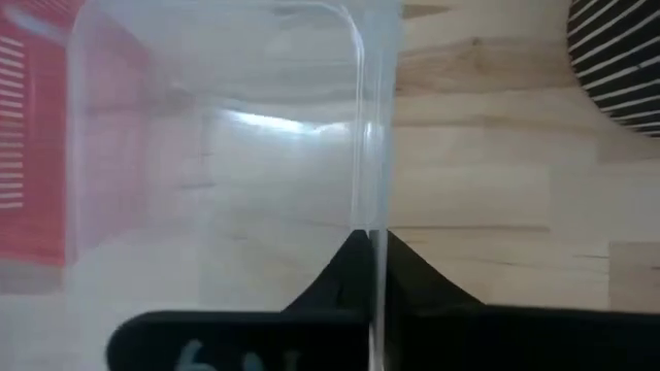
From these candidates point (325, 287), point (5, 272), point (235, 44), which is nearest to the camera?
point (325, 287)

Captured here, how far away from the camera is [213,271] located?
0.787 ft

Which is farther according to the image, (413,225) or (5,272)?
(5,272)

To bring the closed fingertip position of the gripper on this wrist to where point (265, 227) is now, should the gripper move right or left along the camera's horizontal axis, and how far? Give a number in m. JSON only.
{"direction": "left", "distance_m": 0.057}

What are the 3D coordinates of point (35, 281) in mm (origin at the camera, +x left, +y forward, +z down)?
(239, 266, 76)

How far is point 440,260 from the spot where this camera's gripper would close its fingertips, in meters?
0.12

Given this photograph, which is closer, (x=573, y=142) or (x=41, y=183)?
(x=573, y=142)

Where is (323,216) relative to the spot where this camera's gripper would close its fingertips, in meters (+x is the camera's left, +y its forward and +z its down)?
(0.017, 0.117, 0.002)

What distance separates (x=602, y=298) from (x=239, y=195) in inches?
9.45

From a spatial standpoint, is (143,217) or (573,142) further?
(143,217)

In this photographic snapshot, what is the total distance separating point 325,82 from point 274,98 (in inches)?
1.44

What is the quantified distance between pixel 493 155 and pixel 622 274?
103 millimetres

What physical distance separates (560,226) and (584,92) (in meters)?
0.08

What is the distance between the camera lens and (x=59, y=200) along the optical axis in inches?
10.03

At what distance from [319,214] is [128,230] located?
0.15 metres

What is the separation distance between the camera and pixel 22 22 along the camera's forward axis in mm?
235

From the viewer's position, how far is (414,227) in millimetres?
217

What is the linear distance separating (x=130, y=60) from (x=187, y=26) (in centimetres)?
5.1

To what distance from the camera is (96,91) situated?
25.1 cm

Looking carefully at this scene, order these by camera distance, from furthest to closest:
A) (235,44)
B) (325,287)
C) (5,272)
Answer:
(5,272) > (235,44) > (325,287)

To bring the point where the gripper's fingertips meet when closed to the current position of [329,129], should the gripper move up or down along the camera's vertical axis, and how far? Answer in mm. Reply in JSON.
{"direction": "up", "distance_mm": 57}

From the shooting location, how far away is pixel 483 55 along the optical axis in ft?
0.68

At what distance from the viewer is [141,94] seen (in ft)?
0.81

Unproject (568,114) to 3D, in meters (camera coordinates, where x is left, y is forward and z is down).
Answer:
(-0.144, 0.201, -0.044)

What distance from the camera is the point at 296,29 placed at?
22.7 centimetres

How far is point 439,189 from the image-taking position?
8.43 inches

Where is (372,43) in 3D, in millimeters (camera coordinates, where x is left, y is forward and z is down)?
(-27, 219, -95)
